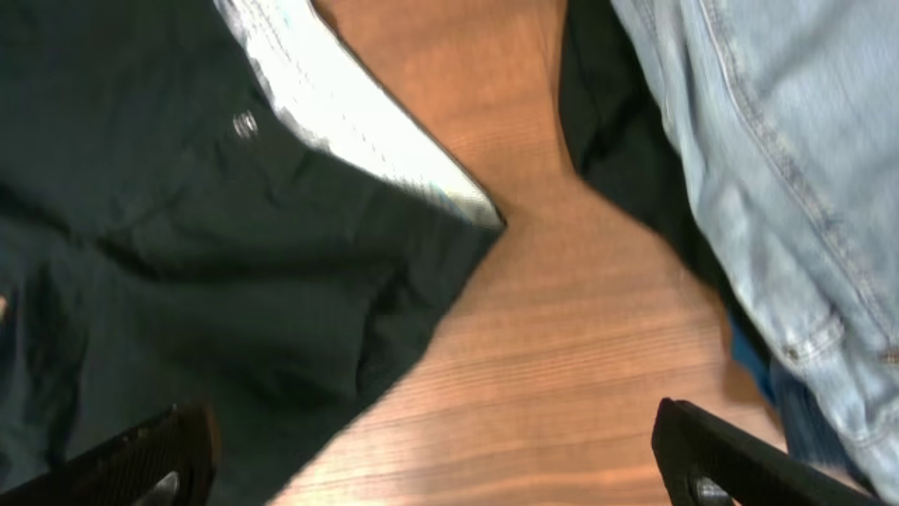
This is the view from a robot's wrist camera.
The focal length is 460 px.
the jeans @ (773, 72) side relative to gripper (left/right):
right
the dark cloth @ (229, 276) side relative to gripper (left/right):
left
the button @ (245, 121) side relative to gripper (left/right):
left
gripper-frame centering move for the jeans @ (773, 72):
right by 16.7 cm, then up by 5.9 cm
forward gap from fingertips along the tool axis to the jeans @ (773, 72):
17.8 cm
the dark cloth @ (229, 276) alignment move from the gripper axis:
left by 17.3 cm, then down by 9.6 cm
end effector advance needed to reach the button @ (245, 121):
27.8 cm
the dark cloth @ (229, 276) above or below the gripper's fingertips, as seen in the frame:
above
